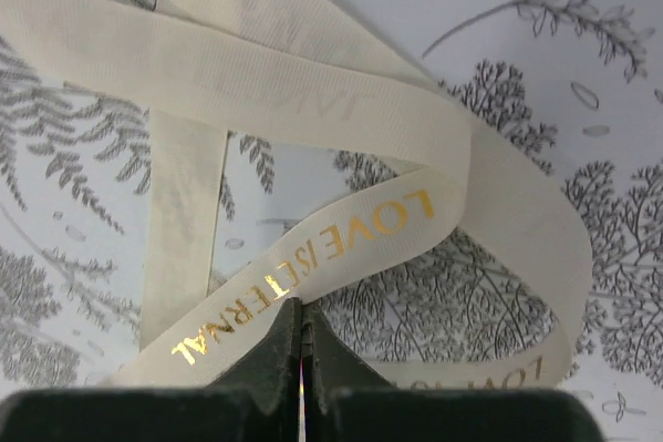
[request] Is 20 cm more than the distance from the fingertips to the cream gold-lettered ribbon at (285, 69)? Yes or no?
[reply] yes
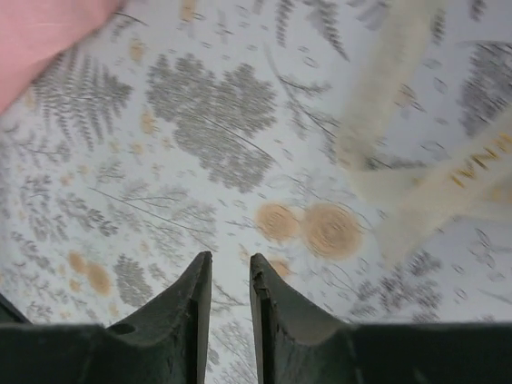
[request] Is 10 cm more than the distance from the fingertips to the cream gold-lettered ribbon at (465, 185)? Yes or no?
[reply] no
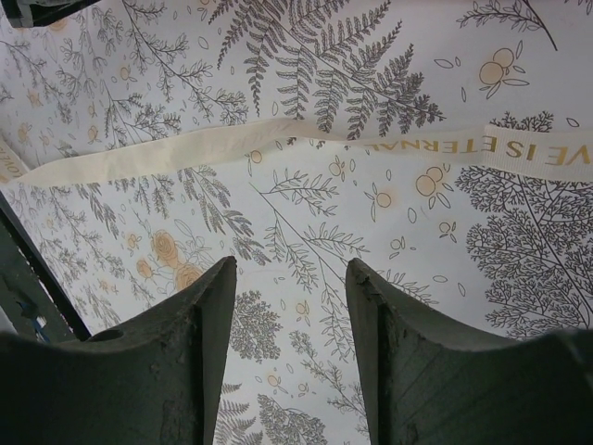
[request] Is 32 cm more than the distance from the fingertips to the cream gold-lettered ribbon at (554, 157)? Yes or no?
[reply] yes
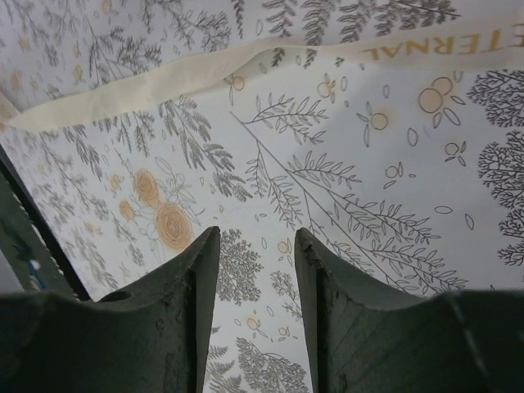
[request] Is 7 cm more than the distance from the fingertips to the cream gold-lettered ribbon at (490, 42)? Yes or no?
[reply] no
